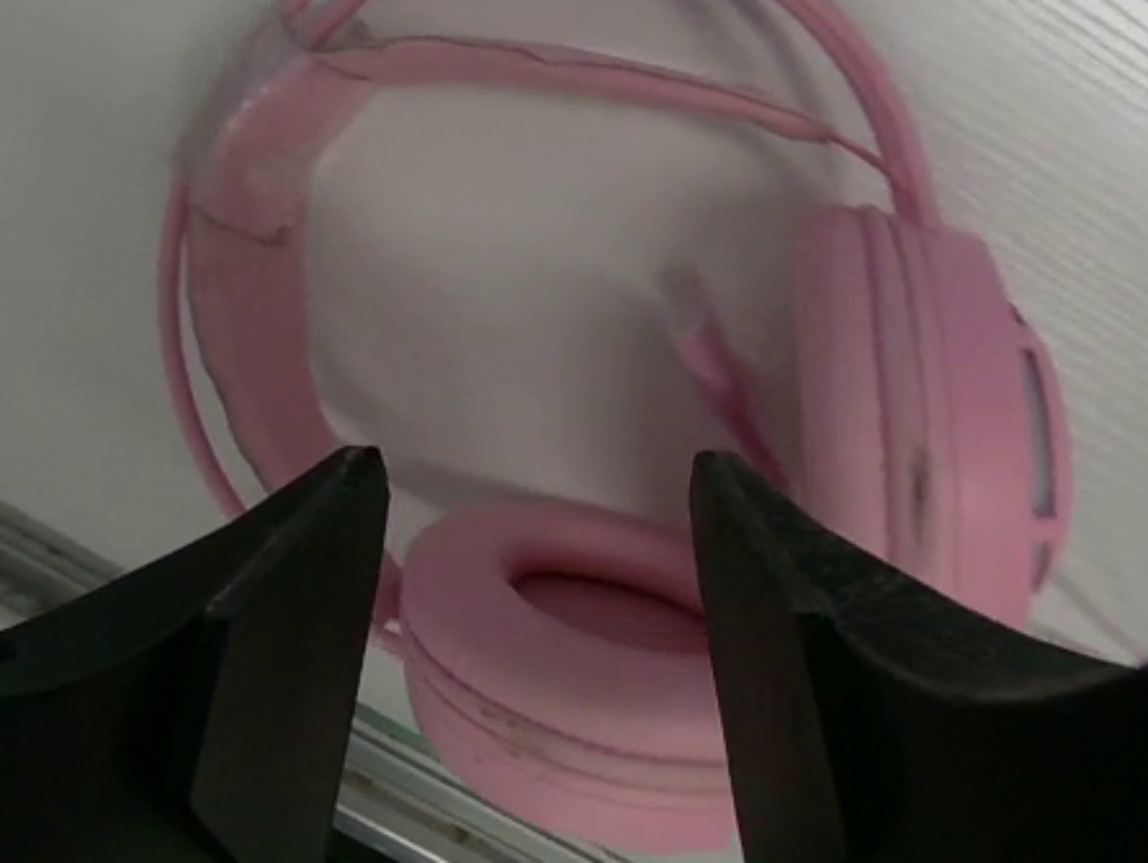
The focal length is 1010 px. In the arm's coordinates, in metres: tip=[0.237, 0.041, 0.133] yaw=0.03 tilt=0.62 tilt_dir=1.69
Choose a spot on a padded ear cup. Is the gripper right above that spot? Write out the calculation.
Padded ear cup: at (583, 730)
Where the gripper would land: (580, 293)
Offset right in the picture ≈ 0.005 m
Offset up in the picture ≈ -0.065 m
Picture right, in the arm's axes = (cos(yaw), sin(yaw)) = (cos(0.03), sin(0.03)) = (1.000, 0.030)
Picture up, in the arm's axes = (-sin(yaw), cos(yaw)) = (-0.030, 1.000)
Move = offset right × picture right + offset up × picture up = 0.005 × (1.000, 0.030) + (-0.065) × (-0.030, 1.000) = (0.007, -0.065) m
Goal = tip + move = (0.237, 0.041) + (0.007, -0.065) = (0.244, -0.024) m
Length of the move = √(0.007² + (-0.065)²) = 0.065 m
Lined up (within 0.02 m)? 0.065 ≥ 0.02, so no
